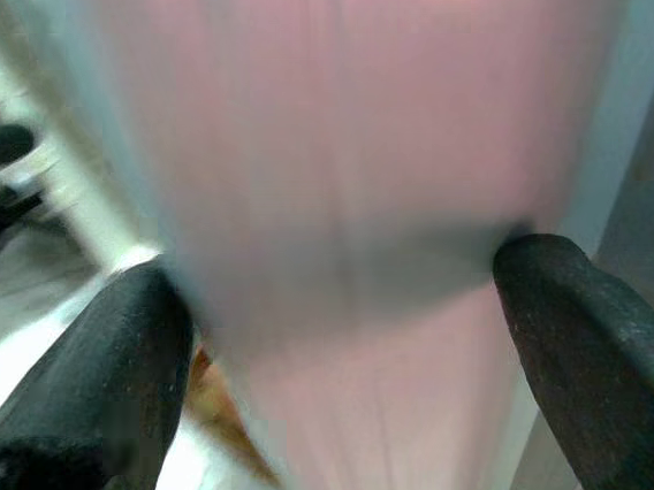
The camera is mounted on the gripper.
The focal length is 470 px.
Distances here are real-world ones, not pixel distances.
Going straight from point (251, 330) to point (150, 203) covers 0.032 meters.
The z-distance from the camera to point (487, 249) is 0.091 meters.
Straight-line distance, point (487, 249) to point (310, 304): 0.036 meters.
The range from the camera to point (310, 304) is 0.087 meters.
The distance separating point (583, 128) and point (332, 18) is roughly 0.052 meters.
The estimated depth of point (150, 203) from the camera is 0.068 meters.
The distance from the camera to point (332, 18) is 0.060 meters.
